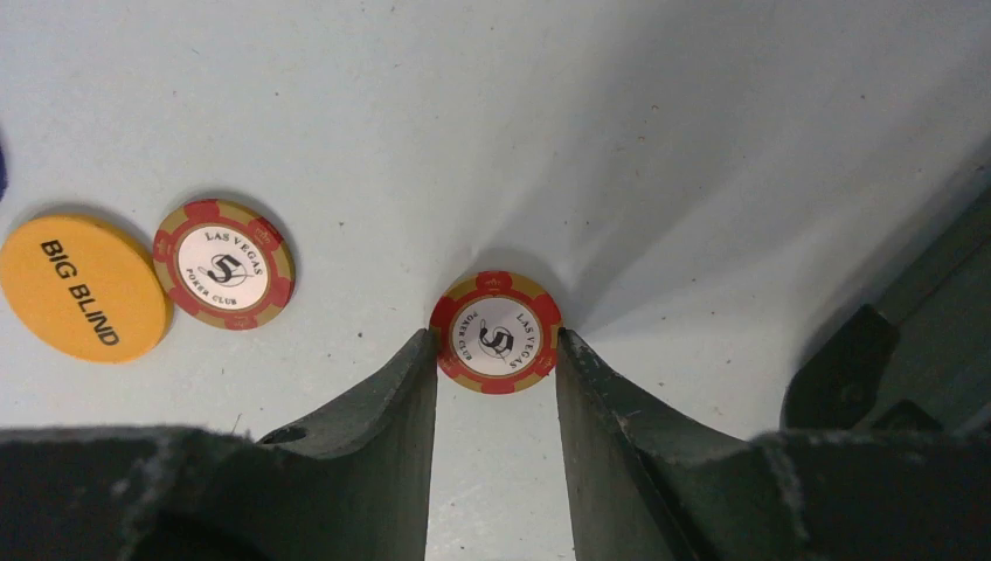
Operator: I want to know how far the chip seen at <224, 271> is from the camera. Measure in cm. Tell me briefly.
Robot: Looks like 14.5 cm.
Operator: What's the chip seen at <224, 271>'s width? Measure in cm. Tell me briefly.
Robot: About 3.9 cm.
